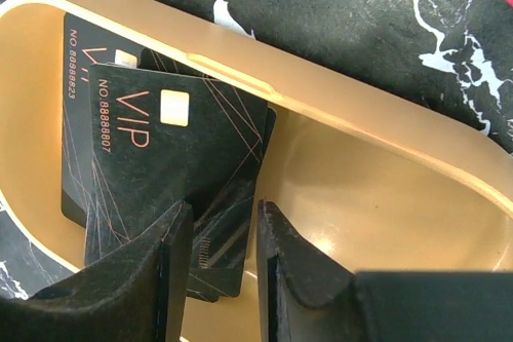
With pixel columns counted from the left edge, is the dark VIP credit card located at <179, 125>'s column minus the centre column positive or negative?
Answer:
negative
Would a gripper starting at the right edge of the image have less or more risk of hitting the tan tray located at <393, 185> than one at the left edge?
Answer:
more
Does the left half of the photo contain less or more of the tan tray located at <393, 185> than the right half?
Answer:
less
